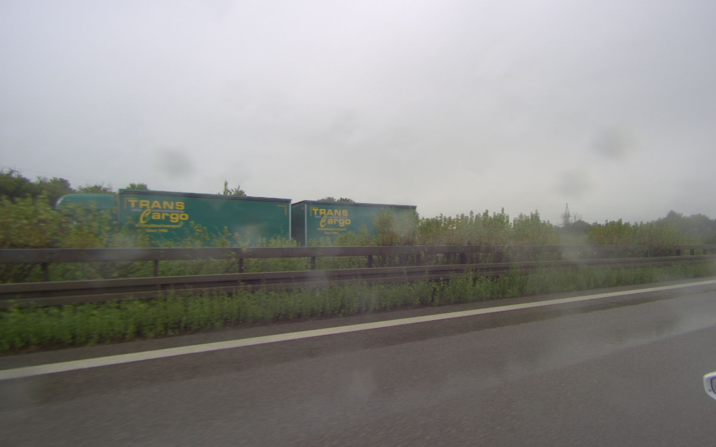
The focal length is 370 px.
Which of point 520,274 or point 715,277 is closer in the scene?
point 520,274

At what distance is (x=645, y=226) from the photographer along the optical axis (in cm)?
1370

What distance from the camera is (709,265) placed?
15218mm

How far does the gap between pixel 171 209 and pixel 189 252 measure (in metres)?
12.7

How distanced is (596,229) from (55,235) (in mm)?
14747

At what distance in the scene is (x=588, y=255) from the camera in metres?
12.3

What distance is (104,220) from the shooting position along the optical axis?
558cm

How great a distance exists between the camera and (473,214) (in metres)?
9.25

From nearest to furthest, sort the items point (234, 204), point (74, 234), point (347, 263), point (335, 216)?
point (74, 234)
point (347, 263)
point (234, 204)
point (335, 216)

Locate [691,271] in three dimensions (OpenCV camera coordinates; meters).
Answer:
(12.86, 1.77, 14.37)

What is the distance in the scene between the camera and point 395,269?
25.5ft

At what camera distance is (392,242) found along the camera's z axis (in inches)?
313

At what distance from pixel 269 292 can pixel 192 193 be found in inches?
519

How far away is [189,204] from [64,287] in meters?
13.2

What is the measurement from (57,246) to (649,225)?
17.5 meters

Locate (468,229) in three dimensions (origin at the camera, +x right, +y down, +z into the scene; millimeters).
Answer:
(2577, 140, 8709)

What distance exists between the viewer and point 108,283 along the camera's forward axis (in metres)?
5.31

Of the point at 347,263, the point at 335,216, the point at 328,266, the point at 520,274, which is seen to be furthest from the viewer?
the point at 335,216

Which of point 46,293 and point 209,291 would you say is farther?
point 209,291

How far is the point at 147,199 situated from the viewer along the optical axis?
16.7 meters

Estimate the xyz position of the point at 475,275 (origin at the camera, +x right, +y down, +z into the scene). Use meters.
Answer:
(2.70, 1.15, 8.56)

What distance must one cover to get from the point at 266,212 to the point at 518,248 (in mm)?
13249
